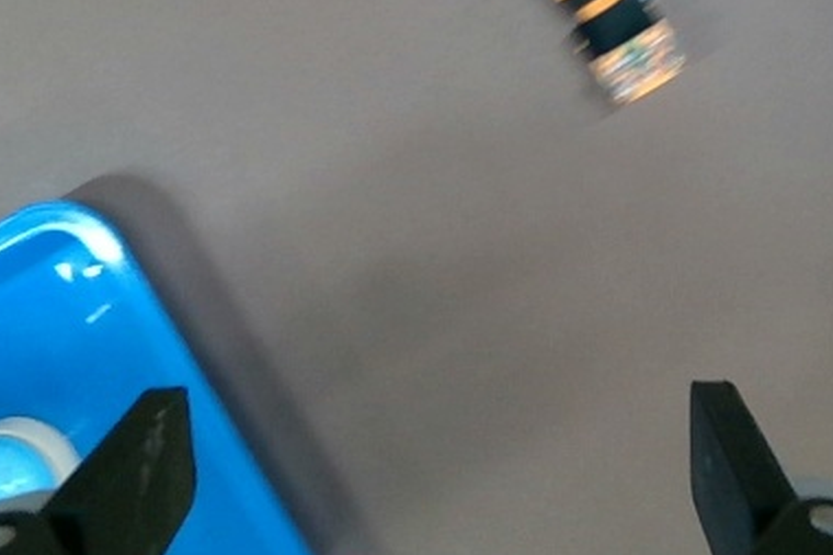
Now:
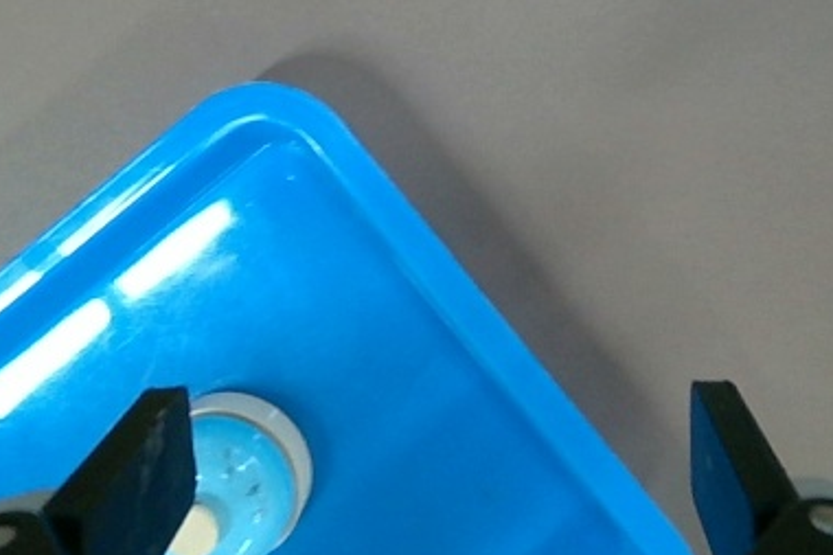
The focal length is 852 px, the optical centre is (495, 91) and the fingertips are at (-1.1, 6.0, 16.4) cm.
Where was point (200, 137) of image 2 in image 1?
[16, 233]
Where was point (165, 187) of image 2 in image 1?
out of view
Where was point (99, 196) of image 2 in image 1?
out of view
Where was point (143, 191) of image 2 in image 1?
out of view
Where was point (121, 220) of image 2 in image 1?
out of view
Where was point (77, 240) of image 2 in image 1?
out of view
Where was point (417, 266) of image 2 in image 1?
[157, 356]
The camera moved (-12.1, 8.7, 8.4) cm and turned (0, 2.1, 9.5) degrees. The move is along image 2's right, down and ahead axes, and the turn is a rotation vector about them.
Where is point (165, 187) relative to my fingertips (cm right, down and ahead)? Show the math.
Same point in image 1: out of view, so can't triangulate
Estimated depth ≈ 30.2 cm
Right of the camera = (x − centre x) × depth / focal length = (165 − 495) × 30.2 / 852 = -11.7 cm
Down from the camera = (y − centre y) × depth / focal length = (187 − 91) × 30.2 / 852 = 3.4 cm
Offset = (right, down, depth) − fingertips = (-11.7, 3.4, 30.2) − (-1.1, 6.0, 16.4) = (-10.6, -2.6, 13.8) cm
Would closing now pinch that exact spot? no
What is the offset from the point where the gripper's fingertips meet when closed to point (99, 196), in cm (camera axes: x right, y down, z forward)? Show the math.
Same point in image 1: out of view, so can't triangulate
Estimated depth ≈ 29.5 cm
Right of the camera = (x − centre x) × depth / focal length = (99 − 495) × 29.5 / 852 = -13.7 cm
Down from the camera = (y − centre y) × depth / focal length = (196 − 91) × 29.5 / 852 = 3.6 cm
Offset = (right, down, depth) − fingertips = (-13.7, 3.6, 29.5) − (-1.1, 6.0, 16.4) = (-12.6, -2.4, 13.1) cm
Would closing now pinch that exact spot? no
